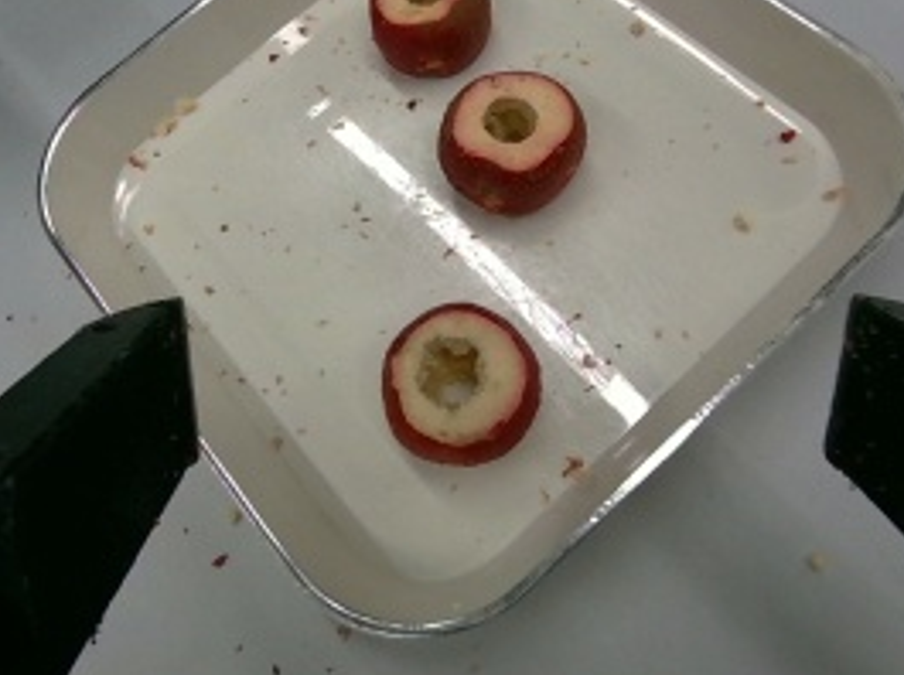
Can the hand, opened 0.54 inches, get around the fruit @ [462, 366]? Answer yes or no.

no

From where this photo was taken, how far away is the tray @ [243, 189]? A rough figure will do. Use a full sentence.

The photo places the tray @ [243, 189] at a depth of 7 inches.

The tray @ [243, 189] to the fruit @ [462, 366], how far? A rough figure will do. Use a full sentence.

The Euclidean distance from the tray @ [243, 189] to the fruit @ [462, 366] measures 3 inches.

